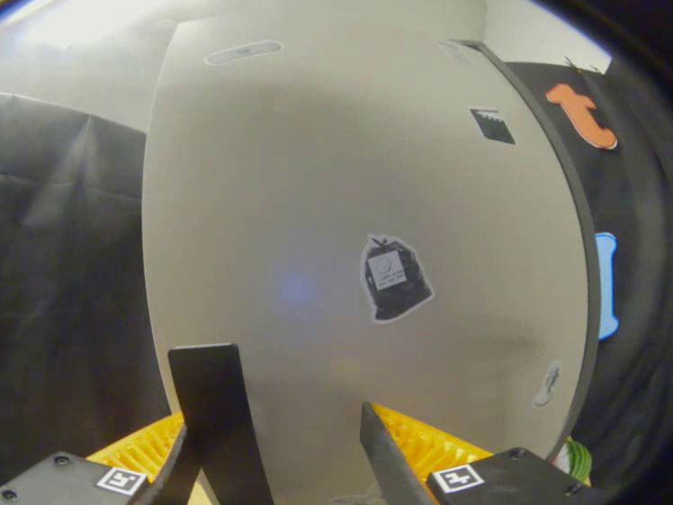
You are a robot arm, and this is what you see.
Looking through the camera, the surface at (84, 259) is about 56.7 centimeters away.
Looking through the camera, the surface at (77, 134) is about 53.7 centimeters away.
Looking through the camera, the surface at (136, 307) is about 70.7 centimeters away.
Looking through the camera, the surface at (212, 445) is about 8.9 centimeters away.
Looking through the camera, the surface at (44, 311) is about 42.6 centimeters away.
